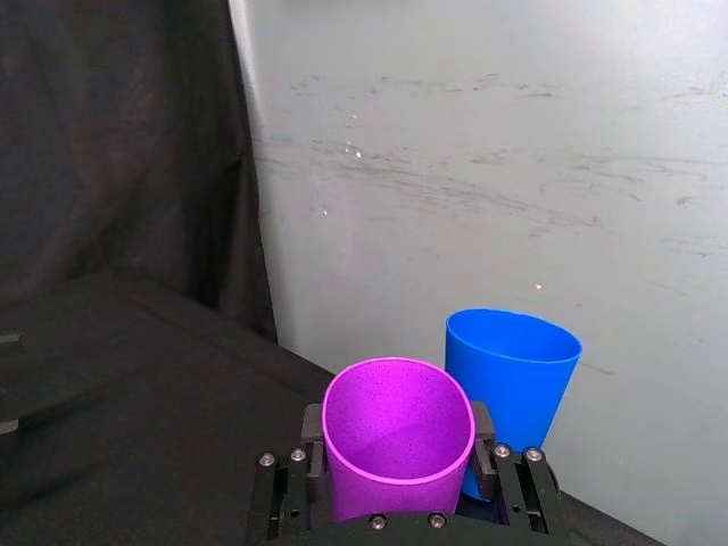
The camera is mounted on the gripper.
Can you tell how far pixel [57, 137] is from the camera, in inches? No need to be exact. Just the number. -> 26
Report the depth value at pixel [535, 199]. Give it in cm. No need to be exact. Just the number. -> 55
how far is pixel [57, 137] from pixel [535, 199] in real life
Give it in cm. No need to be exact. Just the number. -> 69
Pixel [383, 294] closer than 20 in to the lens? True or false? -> false
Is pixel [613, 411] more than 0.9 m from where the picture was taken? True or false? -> false
